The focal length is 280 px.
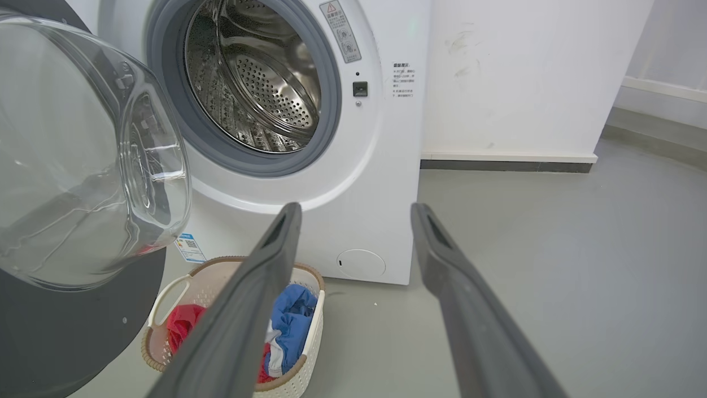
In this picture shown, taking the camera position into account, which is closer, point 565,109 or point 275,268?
point 275,268

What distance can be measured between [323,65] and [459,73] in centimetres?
66.6

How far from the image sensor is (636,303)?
0.63 metres

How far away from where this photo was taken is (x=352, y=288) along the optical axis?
711 millimetres

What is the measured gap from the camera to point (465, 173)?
3.625 ft

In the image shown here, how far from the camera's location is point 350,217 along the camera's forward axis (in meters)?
0.57

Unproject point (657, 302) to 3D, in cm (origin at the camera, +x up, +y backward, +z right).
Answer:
(-24.3, -62.1, 70.8)

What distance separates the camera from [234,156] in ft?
1.85

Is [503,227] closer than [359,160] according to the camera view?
No

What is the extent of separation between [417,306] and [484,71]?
0.76 meters

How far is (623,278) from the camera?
681 mm

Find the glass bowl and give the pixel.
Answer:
[76,164]

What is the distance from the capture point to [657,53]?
1.12m

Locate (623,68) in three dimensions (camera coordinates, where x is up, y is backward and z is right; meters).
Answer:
(0.410, -0.837, 0.847)

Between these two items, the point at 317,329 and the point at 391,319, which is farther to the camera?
the point at 391,319

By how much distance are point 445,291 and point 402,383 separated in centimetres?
56.1

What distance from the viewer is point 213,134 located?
577mm

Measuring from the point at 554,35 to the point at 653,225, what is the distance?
2.123 ft
